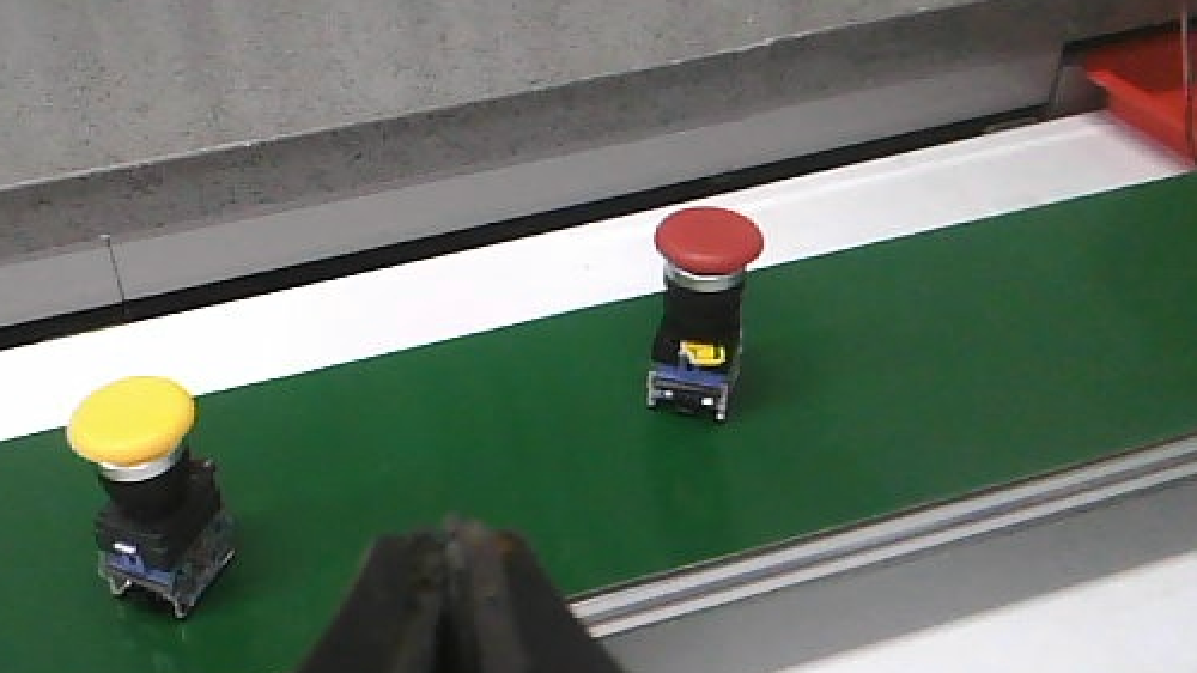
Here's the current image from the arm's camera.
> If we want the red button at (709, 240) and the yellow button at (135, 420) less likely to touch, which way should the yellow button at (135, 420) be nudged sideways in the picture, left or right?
Left
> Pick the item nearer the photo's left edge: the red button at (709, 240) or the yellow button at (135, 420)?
The yellow button
